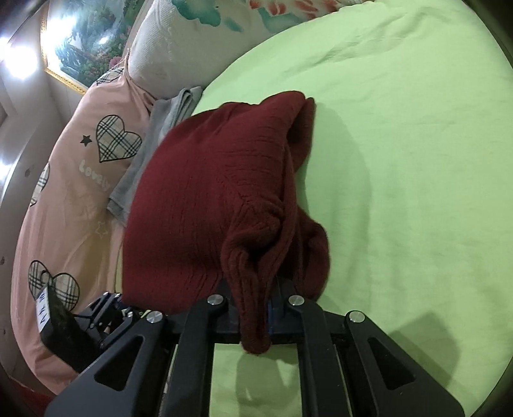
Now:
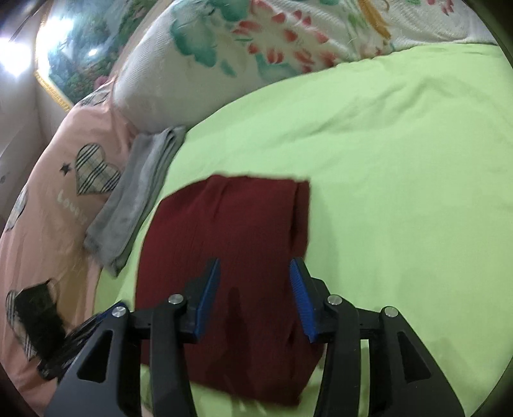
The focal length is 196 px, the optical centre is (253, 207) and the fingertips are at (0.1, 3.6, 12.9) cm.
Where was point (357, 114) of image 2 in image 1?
[359, 42]
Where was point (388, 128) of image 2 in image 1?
[390, 50]
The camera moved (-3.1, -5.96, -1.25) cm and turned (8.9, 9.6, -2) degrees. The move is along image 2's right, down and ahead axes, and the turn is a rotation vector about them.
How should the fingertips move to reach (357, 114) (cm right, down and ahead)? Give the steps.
Same point in image 1: (359, 42)
Lens distortion: too large to triangulate
Depth by eye ≈ 24.0 cm
Right of the camera ≈ 15.7 cm
Down from the camera ≈ -14.0 cm
From the fingertips = (right, down, depth) - fingertips = (15.7, -14.0, 24.0) - (0.1, 3.6, 12.9) = (15.6, -17.6, 11.1) cm
Between the fingers? no
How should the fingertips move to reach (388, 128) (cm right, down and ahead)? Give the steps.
Same point in image 1: (390, 50)
Lens distortion: too large to triangulate
Depth by eye ≈ 20.4 cm
Right of the camera ≈ 18.5 cm
Down from the camera ≈ -10.9 cm
From the fingertips = (right, down, depth) - fingertips = (18.5, -10.9, 20.4) - (0.1, 3.6, 12.9) = (18.4, -14.5, 7.5) cm
Between the fingers? no
